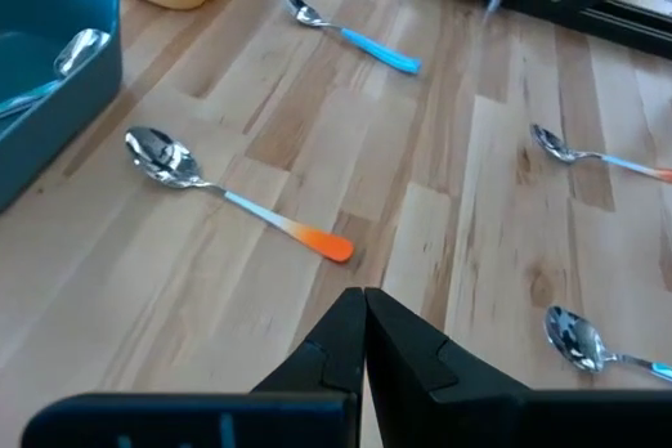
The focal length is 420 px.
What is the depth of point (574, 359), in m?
0.26
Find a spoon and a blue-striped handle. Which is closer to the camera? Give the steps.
Spoon: at (162, 158), depth ≈ 27.9 cm
Blue-striped handle: at (408, 65), depth ≈ 40.5 cm
Compare the depths: 27.9 < 40.5
Closer to the camera: spoon
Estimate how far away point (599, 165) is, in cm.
37.9
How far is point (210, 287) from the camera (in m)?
0.25
